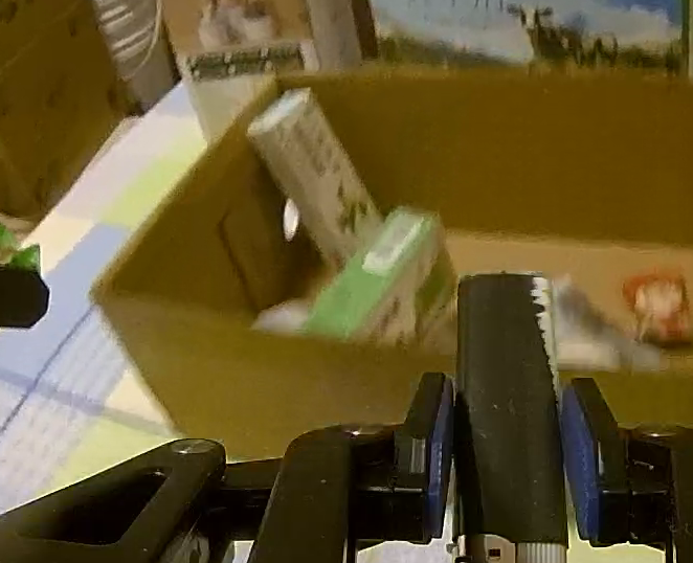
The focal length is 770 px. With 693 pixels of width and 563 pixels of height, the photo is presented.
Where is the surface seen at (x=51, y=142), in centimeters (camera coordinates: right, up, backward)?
(-54.9, 23.8, -135.8)

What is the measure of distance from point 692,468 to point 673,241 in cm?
42.7

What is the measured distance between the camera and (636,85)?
1.334ft

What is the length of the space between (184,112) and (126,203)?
0.148m

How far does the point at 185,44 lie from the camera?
65.4 cm

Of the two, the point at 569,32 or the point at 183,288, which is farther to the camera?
the point at 569,32

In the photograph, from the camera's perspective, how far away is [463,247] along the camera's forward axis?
0.529 m

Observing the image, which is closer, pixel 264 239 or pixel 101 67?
pixel 264 239

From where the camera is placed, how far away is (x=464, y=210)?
524 millimetres

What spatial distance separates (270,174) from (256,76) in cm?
18.8

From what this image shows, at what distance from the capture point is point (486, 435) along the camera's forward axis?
12.3cm

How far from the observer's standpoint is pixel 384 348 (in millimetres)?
307

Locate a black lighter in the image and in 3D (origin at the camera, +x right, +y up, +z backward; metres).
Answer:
[506,406], at (0.026, -0.021, -0.127)

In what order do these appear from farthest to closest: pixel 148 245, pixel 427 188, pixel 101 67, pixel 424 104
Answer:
pixel 101 67, pixel 427 188, pixel 424 104, pixel 148 245

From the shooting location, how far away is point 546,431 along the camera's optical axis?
0.121m

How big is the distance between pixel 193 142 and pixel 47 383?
11.51 inches

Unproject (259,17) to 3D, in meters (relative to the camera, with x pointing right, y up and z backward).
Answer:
(-0.077, 0.214, -0.622)

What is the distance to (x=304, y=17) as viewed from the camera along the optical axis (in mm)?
613
